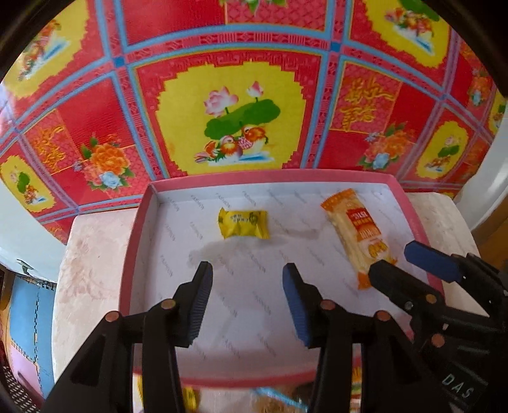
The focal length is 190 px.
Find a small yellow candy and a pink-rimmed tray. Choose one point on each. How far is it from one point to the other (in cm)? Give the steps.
Small yellow candy: at (243, 223), depth ≈ 16.4 cm
Pink-rimmed tray: at (136, 241), depth ≈ 14.8 cm
Gap in the image plane ≈ 9.4 cm
Depth gap = 16.4 − 14.8 = 1.6 cm
Distance = √(gap in the image plane² + depth gap²) = √(9.4² + 1.6²) = 9.5 cm
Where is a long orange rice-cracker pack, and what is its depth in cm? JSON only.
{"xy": [358, 235], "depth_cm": 15.1}
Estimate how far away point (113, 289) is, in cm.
14.5
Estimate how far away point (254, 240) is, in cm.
17.4
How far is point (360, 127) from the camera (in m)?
0.14
